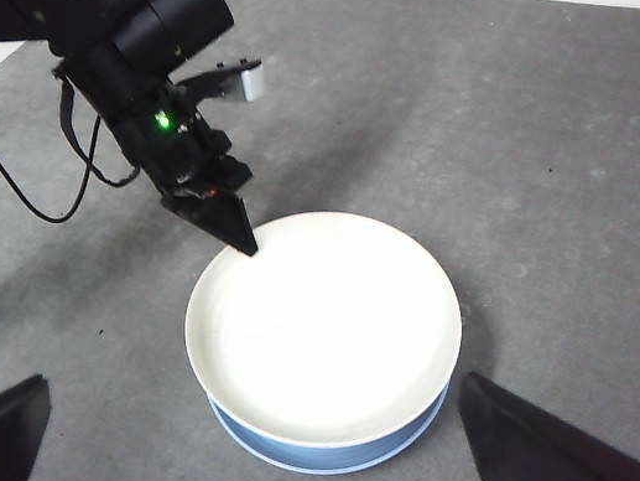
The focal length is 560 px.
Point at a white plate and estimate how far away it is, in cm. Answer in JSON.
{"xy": [324, 326], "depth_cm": 43.3}
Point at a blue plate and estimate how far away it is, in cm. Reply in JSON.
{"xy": [343, 459], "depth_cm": 39.4}
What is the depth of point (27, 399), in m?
0.11
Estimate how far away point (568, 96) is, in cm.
59.9
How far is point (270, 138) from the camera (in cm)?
65.2
